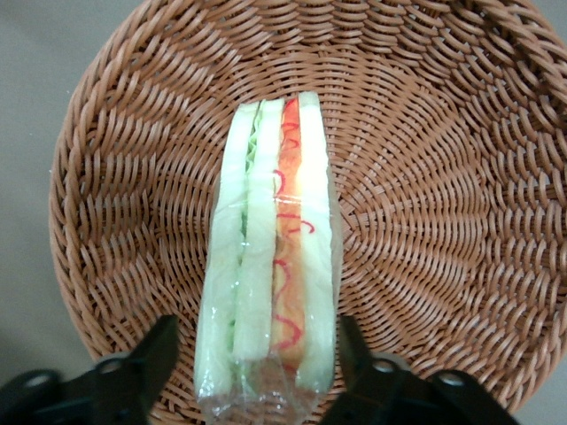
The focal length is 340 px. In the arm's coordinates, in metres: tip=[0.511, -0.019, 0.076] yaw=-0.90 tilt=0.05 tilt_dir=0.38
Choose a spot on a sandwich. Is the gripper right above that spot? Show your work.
Sandwich: pixel (270, 257)
Spot straight below the gripper: (260, 327)
Offset right in the picture: about 0.007 m
Offset up in the picture: about 0.041 m
Picture right, in the arm's axes = (cos(yaw), sin(yaw)) = (cos(-0.90), sin(-0.90)) = (0.622, -0.783)
Picture up, in the arm's axes = (-sin(yaw), cos(yaw)) = (0.783, 0.622)
Move = offset right * picture right + offset up * picture up = 0.007 * (0.622, -0.783) + 0.041 * (0.783, 0.622) = (0.036, 0.020) m
Target = tip + move = (0.511, -0.019) + (0.036, 0.020) = (0.547, 0.001) m
Length of the move = sqrt(0.036^2 + 0.020^2) = 0.041 m
Lined up (within 0.02 m)? 0.041 >= 0.02, so no
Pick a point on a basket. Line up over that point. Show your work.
Basket: pixel (425, 222)
Spot straight below the gripper: (260, 327)
Offset right in the picture: about 0.104 m
Offset up in the picture: about 0.040 m
Picture right, in the arm's axes = (cos(yaw), sin(yaw)) = (cos(-0.90), sin(-0.90)) = (0.622, -0.783)
Picture up, in the arm's axes = (-sin(yaw), cos(yaw)) = (0.783, 0.622)
Move = offset right * picture right + offset up * picture up = 0.104 * (0.622, -0.783) + 0.040 * (0.783, 0.622) = (0.096, -0.057) m
Target = tip + move = (0.511, -0.019) + (0.096, -0.057) = (0.607, -0.076) m
Length of the move = sqrt(0.096^2 + (-0.057)^2) = 0.112 m
Lined up to begin with (within 0.02 m)? 0.112 >= 0.02, so no
